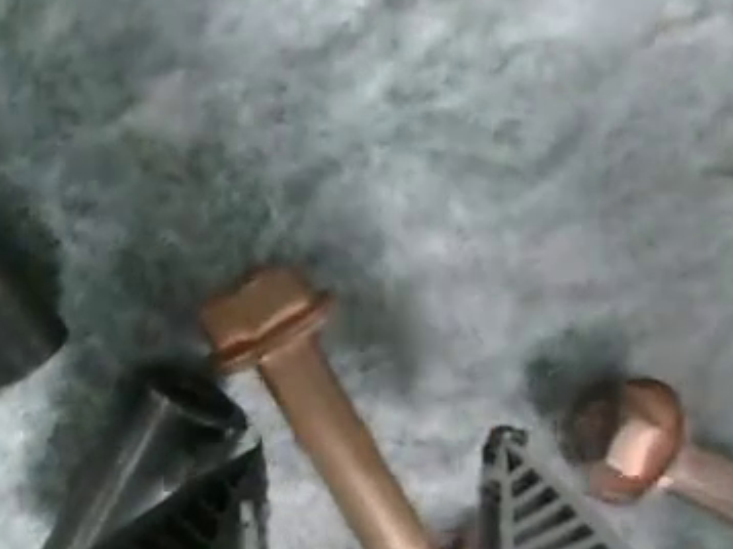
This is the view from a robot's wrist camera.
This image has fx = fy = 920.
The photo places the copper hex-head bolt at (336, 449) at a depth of 13cm.
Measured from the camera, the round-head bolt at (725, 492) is 14cm away.
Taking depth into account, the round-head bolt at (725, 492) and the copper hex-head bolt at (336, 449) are 6cm apart.
